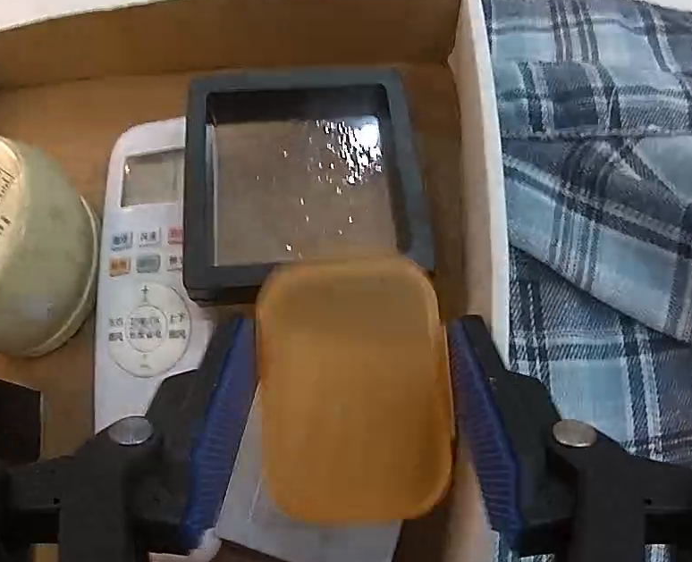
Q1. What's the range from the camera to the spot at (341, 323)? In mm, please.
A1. 116

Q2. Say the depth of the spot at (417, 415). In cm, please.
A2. 11.2

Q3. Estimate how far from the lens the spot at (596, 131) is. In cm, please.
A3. 16.0

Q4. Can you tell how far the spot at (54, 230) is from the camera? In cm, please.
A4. 14.9

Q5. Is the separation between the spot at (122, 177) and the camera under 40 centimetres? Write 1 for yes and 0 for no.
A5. 1

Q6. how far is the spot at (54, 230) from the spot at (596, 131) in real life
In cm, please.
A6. 17.3

